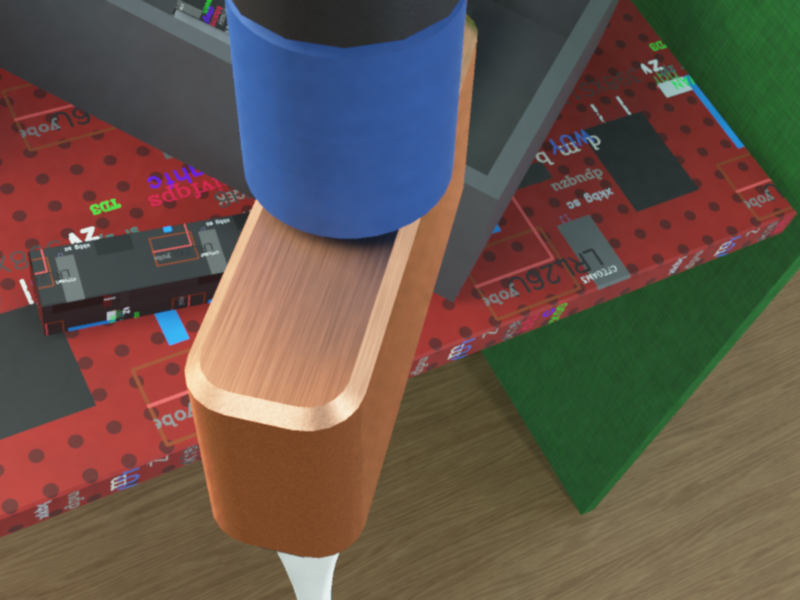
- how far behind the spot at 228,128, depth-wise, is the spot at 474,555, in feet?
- About 2.1 ft.
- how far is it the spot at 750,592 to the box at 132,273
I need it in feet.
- About 3.3 ft.
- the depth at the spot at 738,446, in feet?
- About 5.2 ft.
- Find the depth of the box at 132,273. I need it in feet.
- About 2.5 ft.
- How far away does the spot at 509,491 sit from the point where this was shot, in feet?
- About 4.9 ft.
